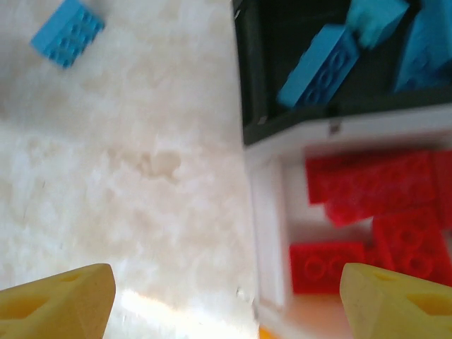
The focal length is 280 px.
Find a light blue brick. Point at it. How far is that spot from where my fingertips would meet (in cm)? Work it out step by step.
Where the fingertips would meet: pixel (227, 277), depth ≈ 9.3 cm
Light blue brick: pixel (374, 19), depth ≈ 18.6 cm
Ahead = object depth - fingertip depth = 18.6 - 9.3 = 9.3 cm
Right of the fingertips ≈ 10.0 cm
Down from the fingertips ≈ -13.9 cm
Total distance = √(ahead² + right² + down²) = √(9.3² + 10.0² + (-13.9)²) = 19.5 cm
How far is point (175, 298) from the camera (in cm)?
23.4
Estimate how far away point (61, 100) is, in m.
0.28
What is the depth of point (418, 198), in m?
0.16
